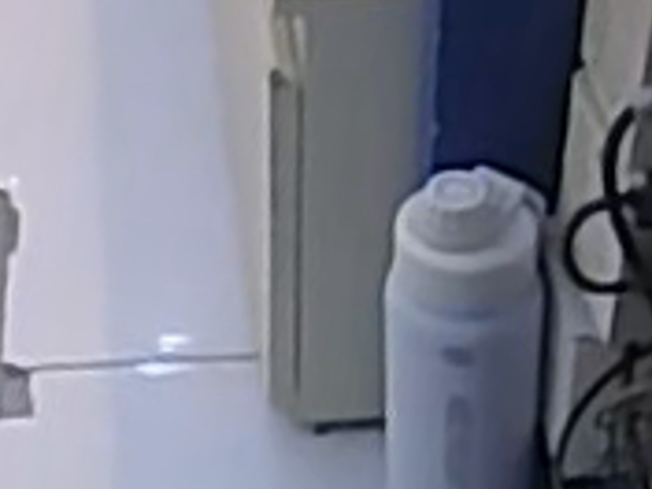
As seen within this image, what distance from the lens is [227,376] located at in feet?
4.237

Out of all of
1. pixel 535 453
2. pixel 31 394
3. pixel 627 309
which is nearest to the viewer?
pixel 627 309

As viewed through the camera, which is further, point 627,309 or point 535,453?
point 535,453

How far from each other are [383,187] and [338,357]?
131 millimetres

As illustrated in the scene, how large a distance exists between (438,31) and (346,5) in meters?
0.050

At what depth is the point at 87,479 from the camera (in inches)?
49.70

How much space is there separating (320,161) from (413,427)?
0.159m

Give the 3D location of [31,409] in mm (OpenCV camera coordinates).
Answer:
(-177, 99, 1276)

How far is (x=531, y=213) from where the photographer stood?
1.036m

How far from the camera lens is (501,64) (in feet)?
3.462

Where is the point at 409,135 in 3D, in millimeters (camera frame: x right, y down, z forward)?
(44, -58, 1121)

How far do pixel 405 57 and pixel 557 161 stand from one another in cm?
10.9

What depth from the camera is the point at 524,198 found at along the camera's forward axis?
1.034 metres

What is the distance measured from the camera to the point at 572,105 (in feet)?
3.331

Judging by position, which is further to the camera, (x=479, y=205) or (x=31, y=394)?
(x=31, y=394)

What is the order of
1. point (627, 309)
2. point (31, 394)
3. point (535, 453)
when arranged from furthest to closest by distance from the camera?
point (31, 394), point (535, 453), point (627, 309)

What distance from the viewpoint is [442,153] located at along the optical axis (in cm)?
107.6

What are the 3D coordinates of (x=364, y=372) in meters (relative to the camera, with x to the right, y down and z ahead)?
(0.023, 0.075, 1.241)

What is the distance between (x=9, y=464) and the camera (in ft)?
4.158

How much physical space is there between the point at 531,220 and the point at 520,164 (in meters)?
0.041

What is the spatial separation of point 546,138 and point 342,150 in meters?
0.140

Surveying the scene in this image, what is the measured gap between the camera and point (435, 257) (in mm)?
1023
